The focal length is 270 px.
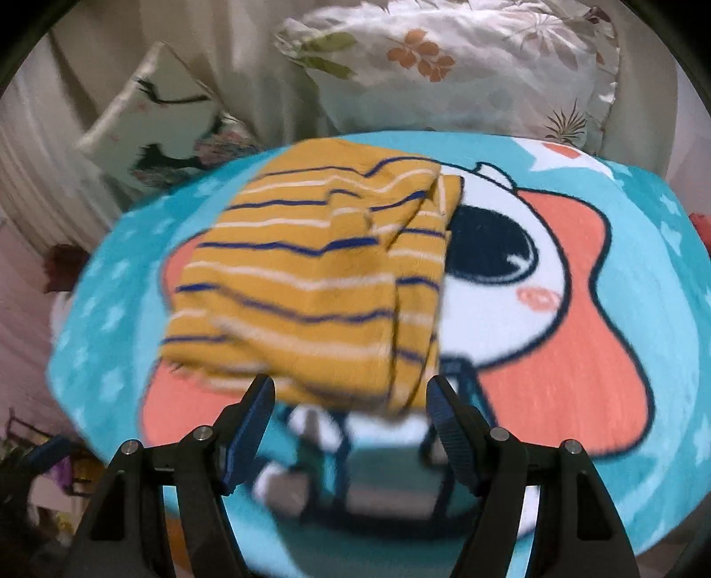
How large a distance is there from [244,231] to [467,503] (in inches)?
9.26

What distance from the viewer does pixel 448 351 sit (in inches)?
6.63

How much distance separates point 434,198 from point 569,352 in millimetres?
158

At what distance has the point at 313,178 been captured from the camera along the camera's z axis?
199 millimetres

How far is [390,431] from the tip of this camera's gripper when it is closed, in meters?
0.050

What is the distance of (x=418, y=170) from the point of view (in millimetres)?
191

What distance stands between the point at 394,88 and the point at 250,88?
25.2cm

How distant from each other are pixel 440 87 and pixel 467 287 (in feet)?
0.918

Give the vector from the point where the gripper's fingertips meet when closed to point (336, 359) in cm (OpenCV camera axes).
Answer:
(-0.8, -1.0, 0.1)

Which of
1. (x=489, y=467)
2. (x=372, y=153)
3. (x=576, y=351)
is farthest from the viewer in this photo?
(x=372, y=153)

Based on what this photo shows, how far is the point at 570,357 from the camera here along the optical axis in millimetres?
141

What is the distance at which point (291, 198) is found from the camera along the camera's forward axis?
19.3cm

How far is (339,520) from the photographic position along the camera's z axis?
12.4 cm

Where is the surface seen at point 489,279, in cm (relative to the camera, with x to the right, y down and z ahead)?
(10.5, -1.9, 18.8)

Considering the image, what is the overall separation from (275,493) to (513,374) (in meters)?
0.171

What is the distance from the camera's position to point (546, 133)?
0.875 ft

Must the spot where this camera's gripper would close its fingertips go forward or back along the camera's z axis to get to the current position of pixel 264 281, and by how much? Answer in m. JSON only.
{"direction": "forward", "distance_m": 0.032}

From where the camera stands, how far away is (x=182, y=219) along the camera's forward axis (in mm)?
359

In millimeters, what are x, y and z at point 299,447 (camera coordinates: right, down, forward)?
(-33, 92, 156)

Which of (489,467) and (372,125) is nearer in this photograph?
(489,467)

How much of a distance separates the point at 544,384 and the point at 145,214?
0.678 meters

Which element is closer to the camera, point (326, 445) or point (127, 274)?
point (326, 445)

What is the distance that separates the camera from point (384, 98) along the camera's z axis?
298 mm

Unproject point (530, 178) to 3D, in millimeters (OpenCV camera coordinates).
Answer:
(205, -145, 238)

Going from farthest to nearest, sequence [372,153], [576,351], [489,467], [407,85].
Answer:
[407,85]
[372,153]
[576,351]
[489,467]

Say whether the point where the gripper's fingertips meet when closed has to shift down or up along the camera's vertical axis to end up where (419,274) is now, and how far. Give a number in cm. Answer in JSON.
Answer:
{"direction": "up", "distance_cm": 5.3}

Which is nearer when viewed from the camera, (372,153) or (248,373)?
(248,373)
